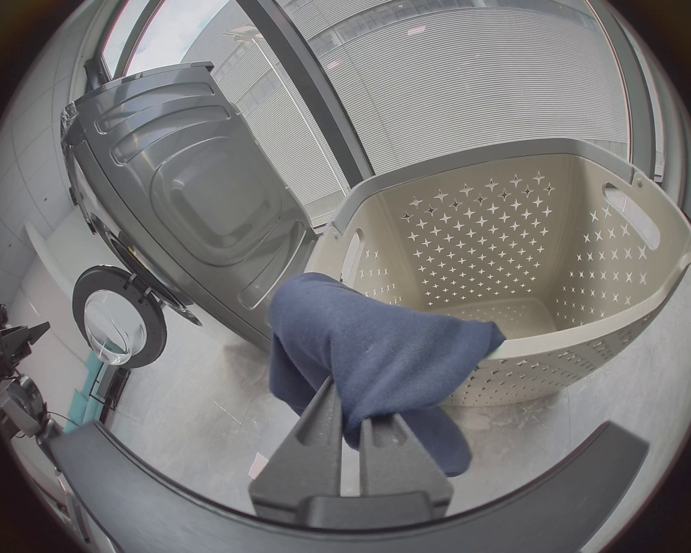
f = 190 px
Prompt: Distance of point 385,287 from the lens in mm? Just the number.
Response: 308

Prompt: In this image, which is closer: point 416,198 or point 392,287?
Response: point 416,198

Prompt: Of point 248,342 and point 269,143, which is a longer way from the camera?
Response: point 269,143

